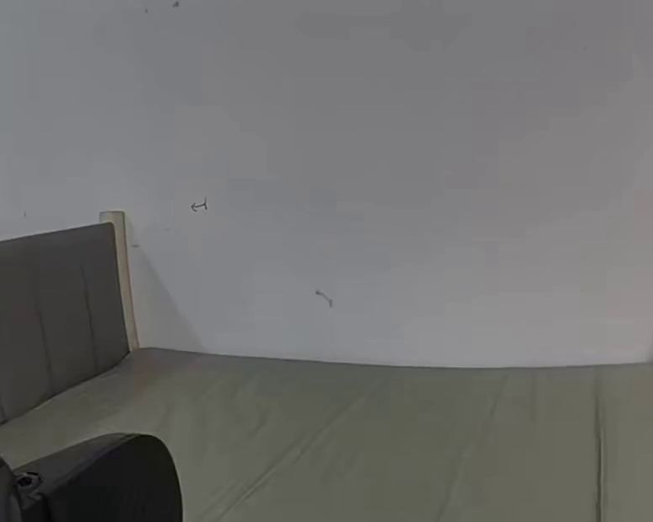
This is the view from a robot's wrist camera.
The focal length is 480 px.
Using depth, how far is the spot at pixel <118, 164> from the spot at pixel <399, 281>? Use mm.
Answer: Close to 854 millimetres.
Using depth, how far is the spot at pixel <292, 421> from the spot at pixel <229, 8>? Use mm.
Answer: Close to 987 millimetres.
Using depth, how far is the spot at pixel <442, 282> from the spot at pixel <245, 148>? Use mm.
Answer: Close to 580 millimetres.
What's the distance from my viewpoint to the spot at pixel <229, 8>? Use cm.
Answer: I'd say 112.1 centimetres.
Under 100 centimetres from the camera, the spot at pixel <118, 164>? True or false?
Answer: false
